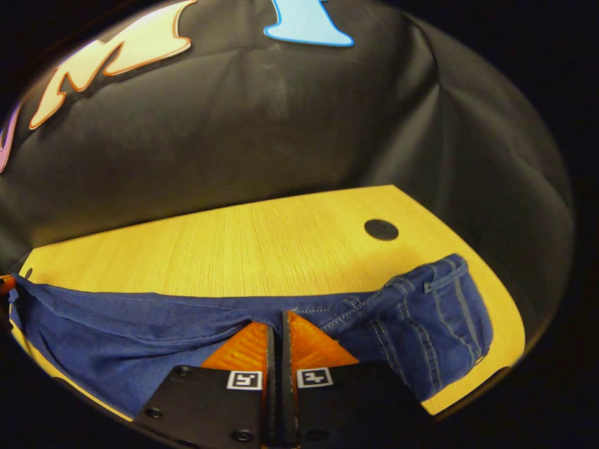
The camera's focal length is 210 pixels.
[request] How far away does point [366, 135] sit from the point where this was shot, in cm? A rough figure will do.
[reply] Depth: 39 cm.
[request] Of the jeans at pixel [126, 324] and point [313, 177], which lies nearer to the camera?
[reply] The jeans at pixel [126, 324] is in front.
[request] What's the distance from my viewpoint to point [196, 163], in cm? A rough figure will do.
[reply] Maybe 30 cm.
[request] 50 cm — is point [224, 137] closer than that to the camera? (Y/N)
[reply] Y.
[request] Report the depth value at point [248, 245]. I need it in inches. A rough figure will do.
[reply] Point [248, 245] sits about 11 in away.
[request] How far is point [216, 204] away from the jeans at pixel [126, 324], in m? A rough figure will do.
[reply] Around 0.29 m.
